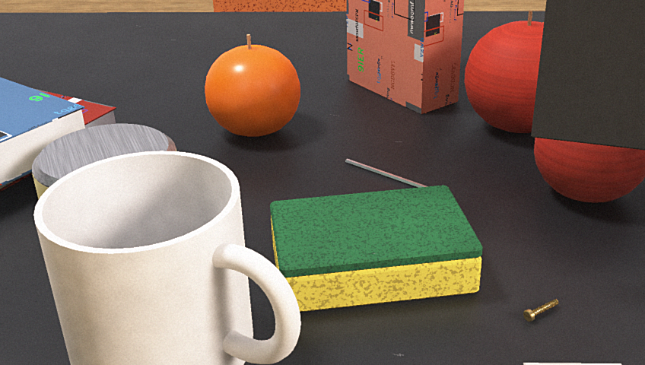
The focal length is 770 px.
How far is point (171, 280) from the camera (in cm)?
29.7
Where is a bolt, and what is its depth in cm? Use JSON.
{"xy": [532, 313], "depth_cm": 36.4}
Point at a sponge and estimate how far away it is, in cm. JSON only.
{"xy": [375, 247], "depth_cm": 37.6}
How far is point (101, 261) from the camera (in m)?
0.288
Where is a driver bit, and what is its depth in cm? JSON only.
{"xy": [384, 173], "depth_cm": 49.5}
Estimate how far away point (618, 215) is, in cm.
44.7
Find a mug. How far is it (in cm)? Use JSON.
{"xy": [160, 281], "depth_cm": 29.5}
